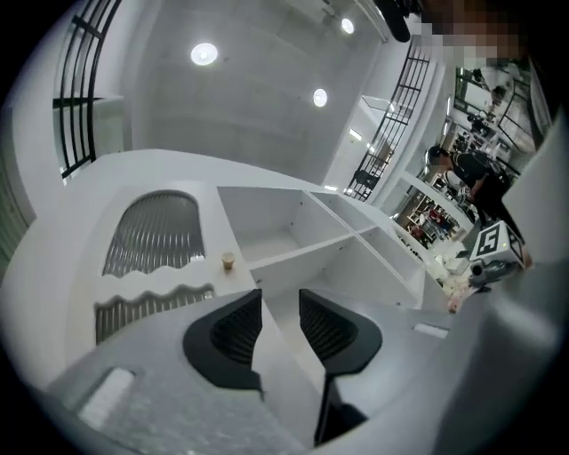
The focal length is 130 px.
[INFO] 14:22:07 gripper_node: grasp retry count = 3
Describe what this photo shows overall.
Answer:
A wide, tilted fisheye view shows a white cabinet with open compartments and a ribbed, see-through panel with a small knob next to it. Two black gripper fingers reach in from the bottom. Behind the cabinet are a grey ceiling with round lights, black-barred windows and a cluttered room on the right.
The spot at pixel x=337, y=117 or the knob seen at x=227, y=261: which one is farther away from the camera?
Answer:
the spot at pixel x=337, y=117
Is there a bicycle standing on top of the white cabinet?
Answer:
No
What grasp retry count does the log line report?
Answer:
3
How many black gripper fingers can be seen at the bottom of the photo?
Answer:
Two
